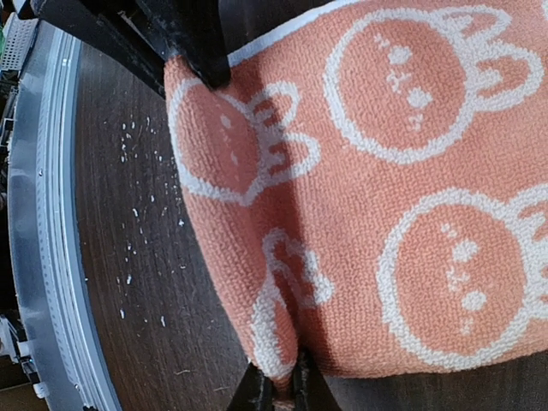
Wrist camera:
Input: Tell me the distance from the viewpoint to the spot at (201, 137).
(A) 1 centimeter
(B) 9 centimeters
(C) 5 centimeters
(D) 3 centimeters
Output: (B)
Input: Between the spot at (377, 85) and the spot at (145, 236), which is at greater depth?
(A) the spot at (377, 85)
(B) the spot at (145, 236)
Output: (B)
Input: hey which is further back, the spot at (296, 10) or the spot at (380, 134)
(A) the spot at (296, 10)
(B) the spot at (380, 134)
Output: (A)
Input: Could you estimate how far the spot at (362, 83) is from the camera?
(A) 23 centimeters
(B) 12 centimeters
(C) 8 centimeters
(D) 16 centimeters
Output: (C)
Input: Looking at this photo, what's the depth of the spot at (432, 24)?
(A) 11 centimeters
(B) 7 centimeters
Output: (B)
